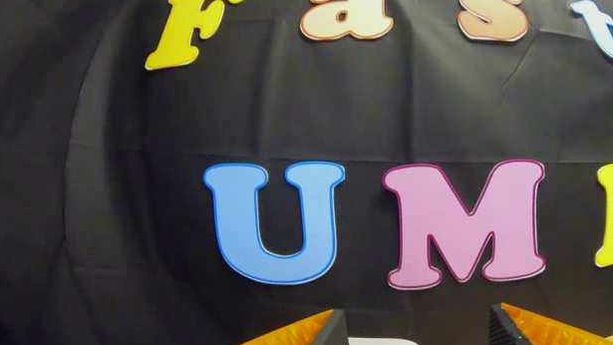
Question: What's the distance to the black cloth wall seen at (414, 104) from the camera position?
Answer: The depth is 25.0 in.

Question: Please determine how far apart pixel (528, 234) and the black cloth wall seen at (414, 104) are.
Answer: About 16.3 in, straight-line.

Question: 60 in: is pixel (193, 23) farther than that from the camera?
Answer: nope

Question: Please determine how far apart pixel (423, 269) and pixel (598, 9) are.
Answer: Estimated: 39.5 in.

Question: Please report the distance between the lens and pixel (598, 9).
Answer: Approximately 20.5 in.

Question: Give me the range from the camera to pixel (505, 22).
Answer: Roughly 23.7 in.

Question: How far is pixel (528, 234) from me, looking through this camera?
Answer: About 21.4 in from the camera.

